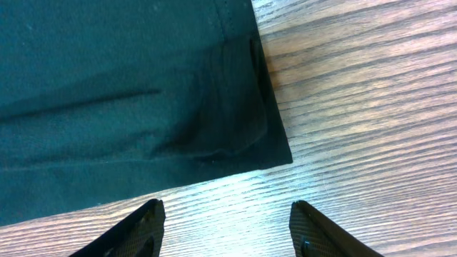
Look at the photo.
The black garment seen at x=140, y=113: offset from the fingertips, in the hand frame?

5.3 cm to the left, then 2.0 cm up, then 5.9 cm forward.

